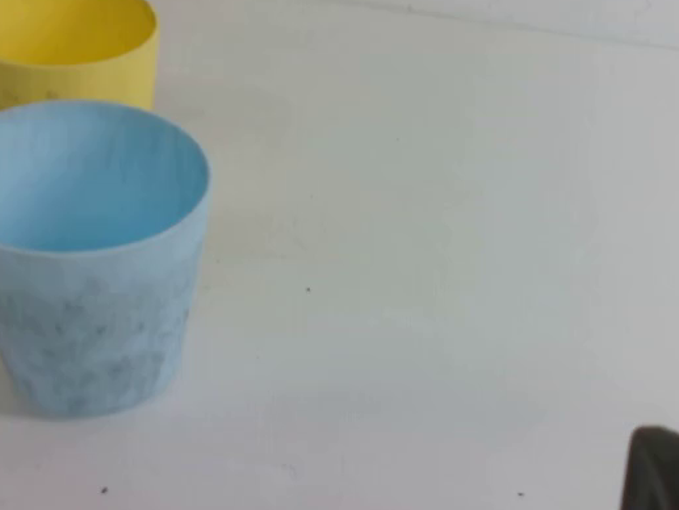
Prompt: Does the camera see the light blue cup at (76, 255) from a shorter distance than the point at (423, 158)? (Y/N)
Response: Y

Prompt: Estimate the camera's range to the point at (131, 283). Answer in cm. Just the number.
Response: 23.0

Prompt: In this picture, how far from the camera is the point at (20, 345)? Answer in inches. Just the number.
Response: 9.7

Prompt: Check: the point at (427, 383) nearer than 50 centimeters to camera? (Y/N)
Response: Y

